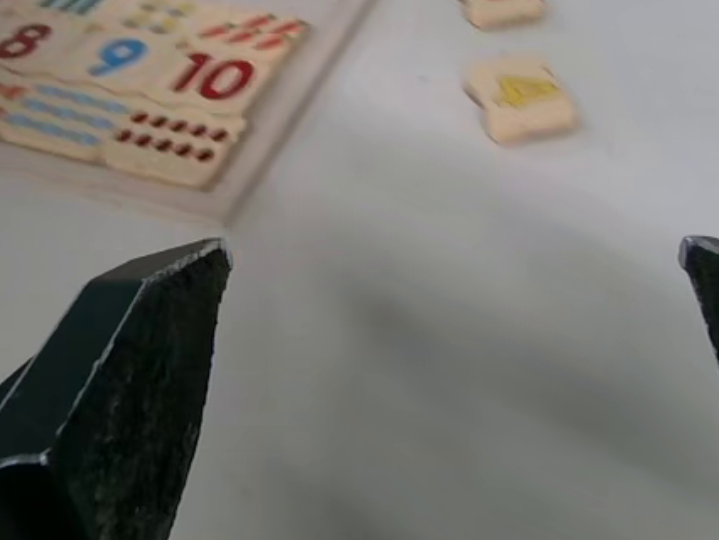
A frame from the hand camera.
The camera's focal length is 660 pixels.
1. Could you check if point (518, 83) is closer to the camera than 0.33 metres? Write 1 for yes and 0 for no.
1
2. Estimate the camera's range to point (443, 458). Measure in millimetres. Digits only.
134
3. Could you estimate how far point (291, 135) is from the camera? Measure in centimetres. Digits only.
19.3
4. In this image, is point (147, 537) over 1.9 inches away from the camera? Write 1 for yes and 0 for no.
1
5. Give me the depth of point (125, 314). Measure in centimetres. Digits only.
7.0
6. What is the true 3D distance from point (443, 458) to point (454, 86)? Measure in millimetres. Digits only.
119
